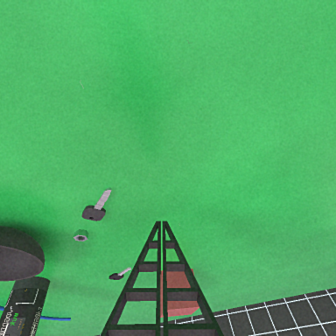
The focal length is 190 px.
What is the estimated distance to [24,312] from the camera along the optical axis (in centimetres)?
24.9

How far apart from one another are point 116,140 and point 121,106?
1.02 inches

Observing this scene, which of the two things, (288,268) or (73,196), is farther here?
(288,268)

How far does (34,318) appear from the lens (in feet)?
0.837

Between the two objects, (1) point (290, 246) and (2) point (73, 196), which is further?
(1) point (290, 246)

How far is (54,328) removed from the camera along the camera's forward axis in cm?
55.0

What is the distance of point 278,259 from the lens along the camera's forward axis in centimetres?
35.1

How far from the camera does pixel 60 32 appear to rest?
0.090m

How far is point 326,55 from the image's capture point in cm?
11.3

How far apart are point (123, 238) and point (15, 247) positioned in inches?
4.15

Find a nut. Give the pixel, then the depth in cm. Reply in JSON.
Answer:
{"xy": [80, 235], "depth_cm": 20.4}

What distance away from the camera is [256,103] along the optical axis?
129 millimetres

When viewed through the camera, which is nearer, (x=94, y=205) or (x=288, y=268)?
(x=94, y=205)

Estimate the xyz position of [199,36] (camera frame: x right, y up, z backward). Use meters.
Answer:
(0.015, 0.066, -0.098)

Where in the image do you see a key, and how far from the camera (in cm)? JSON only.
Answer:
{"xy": [96, 209], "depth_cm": 18.1}

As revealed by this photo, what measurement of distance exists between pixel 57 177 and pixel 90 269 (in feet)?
0.655

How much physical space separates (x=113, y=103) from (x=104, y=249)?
7.88 inches

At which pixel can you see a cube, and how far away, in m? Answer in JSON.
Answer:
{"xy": [178, 305], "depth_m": 0.290}

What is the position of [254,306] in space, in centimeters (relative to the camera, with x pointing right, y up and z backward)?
(26.8, -43.3, -61.8)

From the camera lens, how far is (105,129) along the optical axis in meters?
0.128
